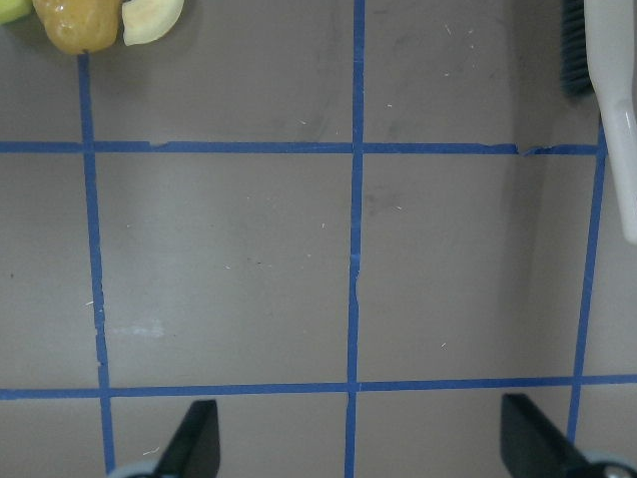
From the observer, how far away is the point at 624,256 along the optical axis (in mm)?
464

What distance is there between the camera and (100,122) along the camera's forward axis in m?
0.415

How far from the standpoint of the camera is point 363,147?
431 mm

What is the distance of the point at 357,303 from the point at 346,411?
116 mm

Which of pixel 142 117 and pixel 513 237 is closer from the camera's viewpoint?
pixel 142 117

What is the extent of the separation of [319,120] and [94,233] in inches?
9.13

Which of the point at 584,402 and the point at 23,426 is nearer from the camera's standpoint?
the point at 23,426

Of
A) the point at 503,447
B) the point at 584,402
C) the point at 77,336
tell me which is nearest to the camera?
the point at 503,447

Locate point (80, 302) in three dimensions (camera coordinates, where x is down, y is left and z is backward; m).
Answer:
(0.060, 0.226, -0.442)

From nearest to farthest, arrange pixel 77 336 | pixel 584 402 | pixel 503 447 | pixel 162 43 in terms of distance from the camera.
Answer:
1. pixel 503 447
2. pixel 162 43
3. pixel 77 336
4. pixel 584 402

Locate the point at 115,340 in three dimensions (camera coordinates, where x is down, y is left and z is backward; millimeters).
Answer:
(98, 196, -450)

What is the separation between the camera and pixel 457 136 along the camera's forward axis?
0.434m

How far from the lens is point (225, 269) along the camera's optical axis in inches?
17.48

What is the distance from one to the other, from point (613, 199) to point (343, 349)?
30.3 centimetres

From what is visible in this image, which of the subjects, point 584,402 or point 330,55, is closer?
point 330,55

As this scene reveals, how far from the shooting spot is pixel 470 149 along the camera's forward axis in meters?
0.437

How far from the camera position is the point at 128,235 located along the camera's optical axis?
43.3 cm

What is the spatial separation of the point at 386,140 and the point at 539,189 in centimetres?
15.7

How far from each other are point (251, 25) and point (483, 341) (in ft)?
1.227

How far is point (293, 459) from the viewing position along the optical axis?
1.588ft

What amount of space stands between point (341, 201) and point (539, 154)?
0.194 metres

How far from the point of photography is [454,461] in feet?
1.623

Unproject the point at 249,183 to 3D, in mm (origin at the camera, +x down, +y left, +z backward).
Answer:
(-51, 63, -431)
